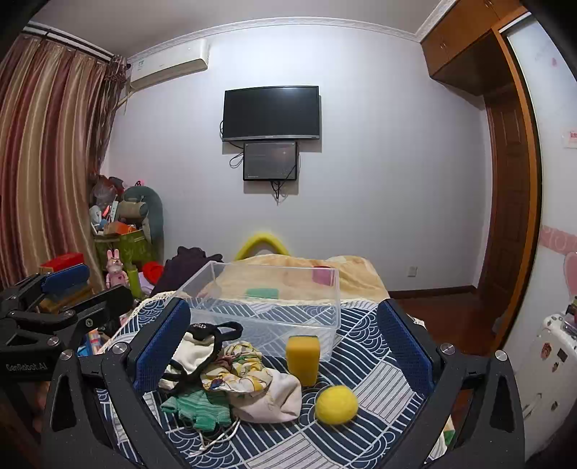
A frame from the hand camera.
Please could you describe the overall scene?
Two black robotic gripper arms with blue pads reach in over a bed with a patterned cover, where a clear plastic bin sits among a pile of cloths, a yellow block and a yellow ball. Behind it is a pale wall with two dark screens and an air conditioner. A striped curtain hangs on the left, and a wooden doorway and cabinet are on the right.

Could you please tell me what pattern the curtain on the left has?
Vertical stripes

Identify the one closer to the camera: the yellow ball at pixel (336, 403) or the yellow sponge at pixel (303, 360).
The yellow ball

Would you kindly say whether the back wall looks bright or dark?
The back wall looks bright and evenly lit.

